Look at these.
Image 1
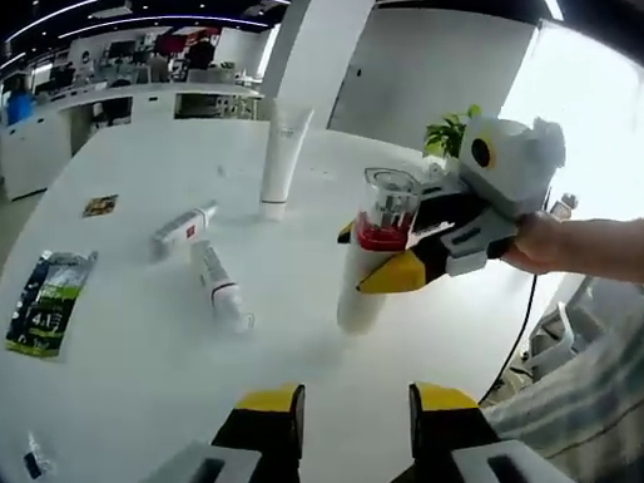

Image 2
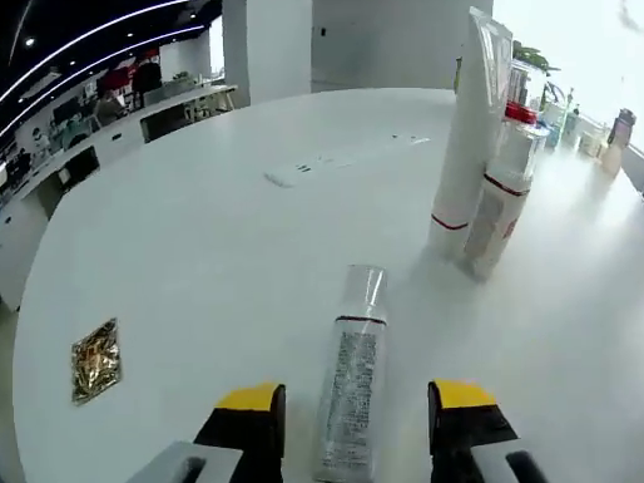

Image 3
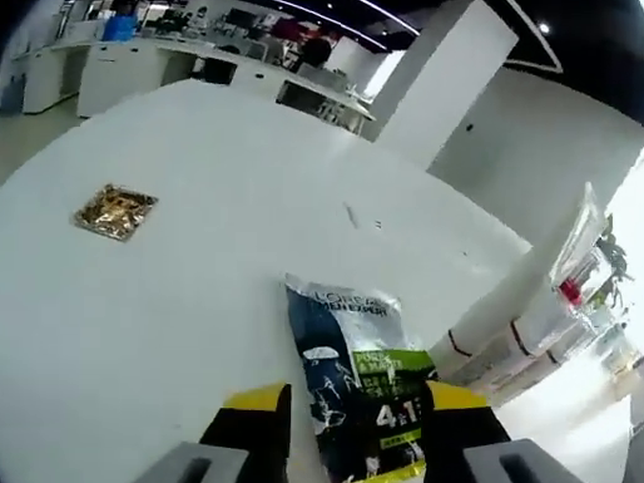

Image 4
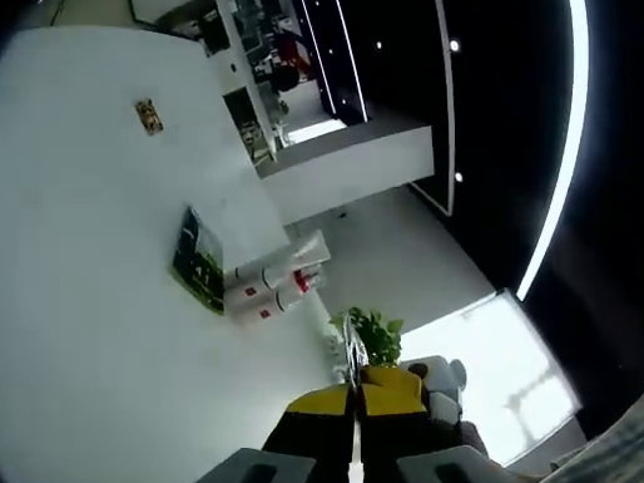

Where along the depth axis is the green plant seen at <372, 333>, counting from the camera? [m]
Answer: 1.100 metres
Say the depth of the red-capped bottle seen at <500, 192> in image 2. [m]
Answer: 0.130 metres
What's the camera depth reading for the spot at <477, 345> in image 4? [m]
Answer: 2.156 metres
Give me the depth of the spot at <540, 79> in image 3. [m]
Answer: 1.866 metres
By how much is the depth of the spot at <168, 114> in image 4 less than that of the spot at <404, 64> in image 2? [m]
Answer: 1.680 metres
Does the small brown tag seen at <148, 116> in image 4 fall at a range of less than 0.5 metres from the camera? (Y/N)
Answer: Y
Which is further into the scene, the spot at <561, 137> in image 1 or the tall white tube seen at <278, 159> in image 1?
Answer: the tall white tube seen at <278, 159> in image 1
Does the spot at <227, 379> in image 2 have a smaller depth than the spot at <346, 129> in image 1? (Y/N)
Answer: Y
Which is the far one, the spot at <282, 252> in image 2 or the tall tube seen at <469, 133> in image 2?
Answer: the spot at <282, 252> in image 2
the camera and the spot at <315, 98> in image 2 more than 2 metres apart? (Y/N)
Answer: N
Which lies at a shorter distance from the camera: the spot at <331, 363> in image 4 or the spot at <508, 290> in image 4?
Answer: the spot at <331, 363> in image 4
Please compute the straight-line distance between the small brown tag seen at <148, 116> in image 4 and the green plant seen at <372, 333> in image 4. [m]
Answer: 1.106 metres
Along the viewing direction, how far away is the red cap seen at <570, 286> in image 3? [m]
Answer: 0.131 metres
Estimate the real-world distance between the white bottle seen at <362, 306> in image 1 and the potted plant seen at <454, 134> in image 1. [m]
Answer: 0.971 metres
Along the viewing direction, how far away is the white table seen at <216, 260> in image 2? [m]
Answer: 0.215 metres
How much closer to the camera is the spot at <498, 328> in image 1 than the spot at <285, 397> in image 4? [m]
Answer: 0.115 metres
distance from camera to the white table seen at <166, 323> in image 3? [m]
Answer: 0.137 metres
